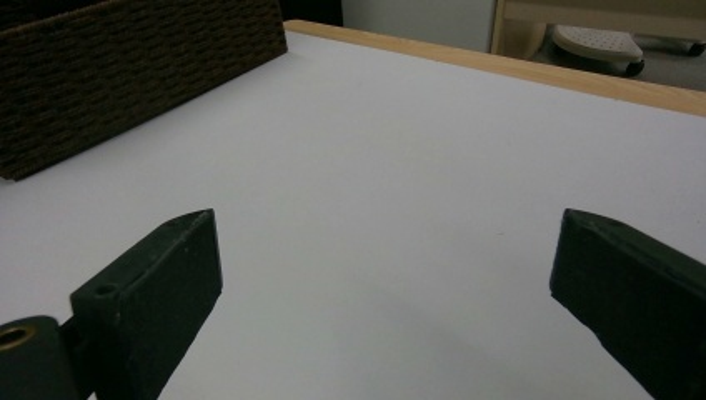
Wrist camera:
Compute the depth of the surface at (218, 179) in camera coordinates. About 32.7 cm.
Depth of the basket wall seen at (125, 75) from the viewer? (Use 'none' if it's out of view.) About 38.8 cm.
